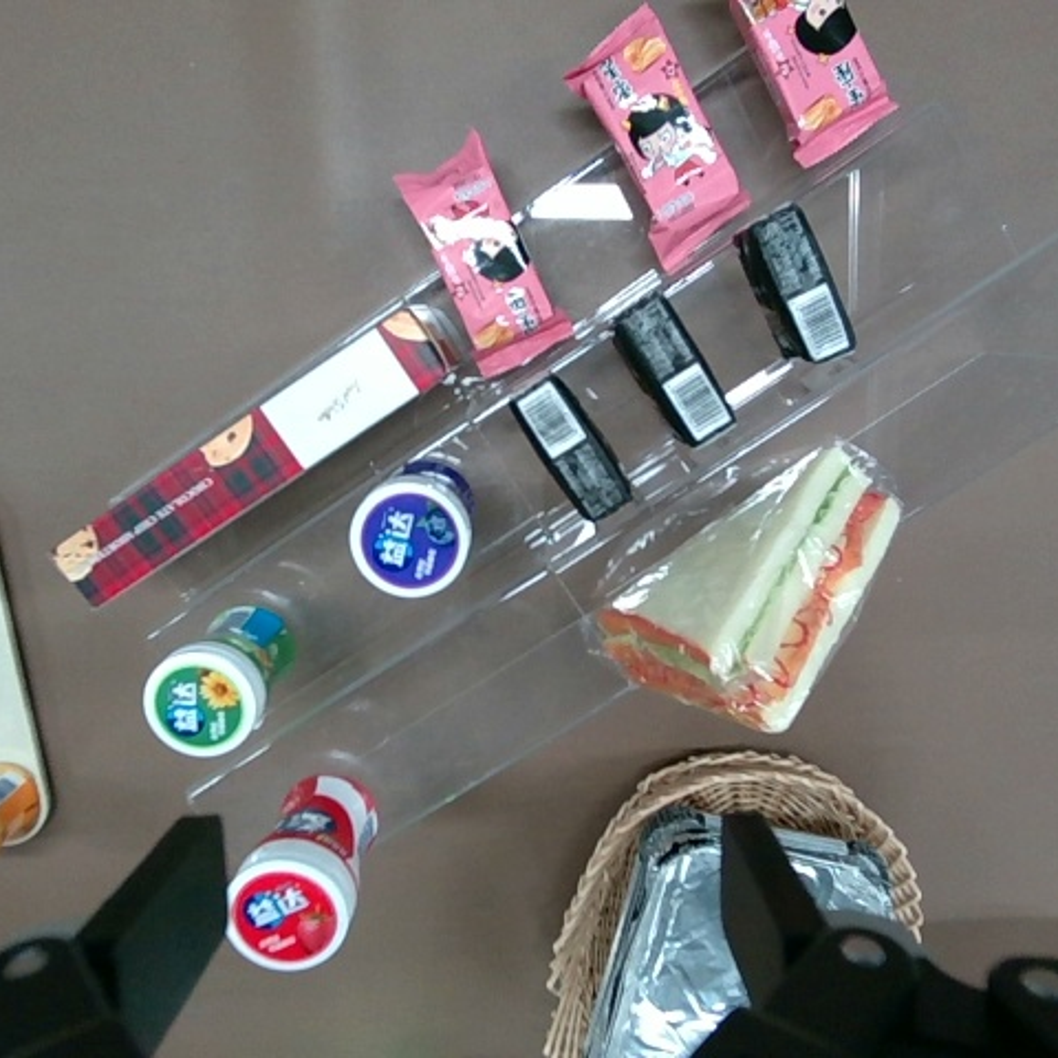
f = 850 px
[request] Scanning the photo from top to bottom, do you reach the small black packet at (781, 254) after the sandwich at (732, 627)?
[reply] no
[request] Would the small black packet at (781, 254) get closer to the centre if the camera's view shifted left?
[reply] no
